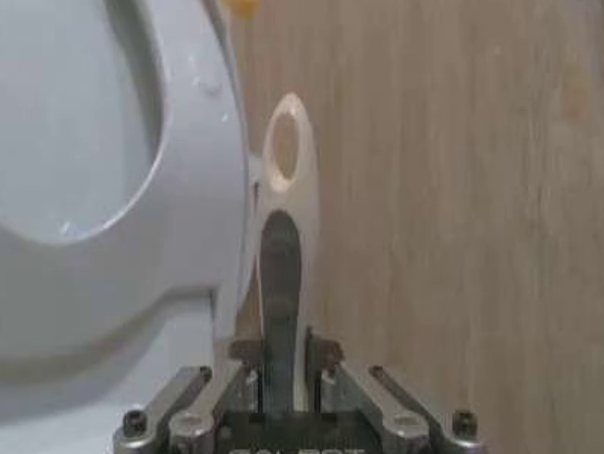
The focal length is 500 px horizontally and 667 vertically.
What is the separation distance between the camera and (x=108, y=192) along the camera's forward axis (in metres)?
0.452

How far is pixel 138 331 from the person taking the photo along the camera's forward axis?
1.419 ft

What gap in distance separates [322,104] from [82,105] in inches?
18.36

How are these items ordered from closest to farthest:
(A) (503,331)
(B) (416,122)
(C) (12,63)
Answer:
(C) (12,63)
(A) (503,331)
(B) (416,122)

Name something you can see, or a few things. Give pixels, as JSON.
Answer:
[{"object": "brush", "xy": [283, 242]}]

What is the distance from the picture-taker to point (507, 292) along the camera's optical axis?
64.1 centimetres

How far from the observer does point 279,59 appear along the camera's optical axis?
0.923 m

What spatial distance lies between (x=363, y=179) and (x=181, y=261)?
0.407 meters

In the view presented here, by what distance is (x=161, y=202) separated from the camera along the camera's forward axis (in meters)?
0.434

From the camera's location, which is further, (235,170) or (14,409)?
(235,170)

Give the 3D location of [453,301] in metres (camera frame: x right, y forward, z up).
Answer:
(0.204, 0.690, -0.075)

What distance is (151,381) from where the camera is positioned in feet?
1.434

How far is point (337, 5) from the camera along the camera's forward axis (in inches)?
32.64

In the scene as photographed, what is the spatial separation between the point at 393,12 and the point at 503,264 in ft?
1.063

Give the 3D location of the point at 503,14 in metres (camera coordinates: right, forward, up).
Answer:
(0.258, 0.644, 0.207)

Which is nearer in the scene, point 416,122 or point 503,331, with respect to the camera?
point 503,331

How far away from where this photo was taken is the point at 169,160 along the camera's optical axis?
1.450 feet
